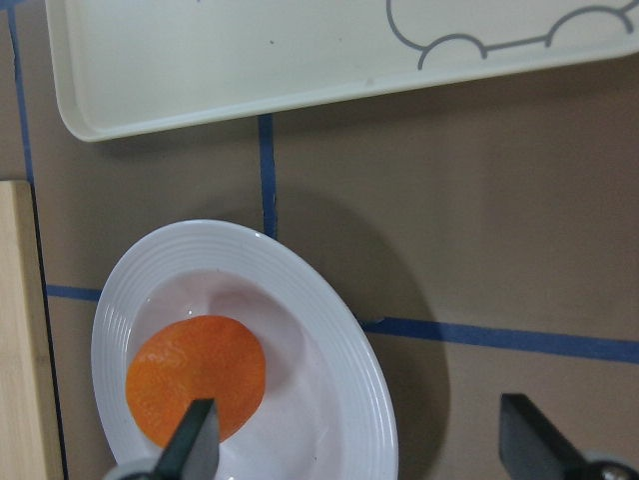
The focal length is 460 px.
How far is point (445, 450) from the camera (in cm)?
23.0
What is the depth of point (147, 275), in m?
0.284
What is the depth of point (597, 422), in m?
0.195
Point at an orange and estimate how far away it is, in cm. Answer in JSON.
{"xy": [207, 355], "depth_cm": 23.0}
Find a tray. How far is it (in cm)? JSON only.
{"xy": [143, 65], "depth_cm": 30.6}
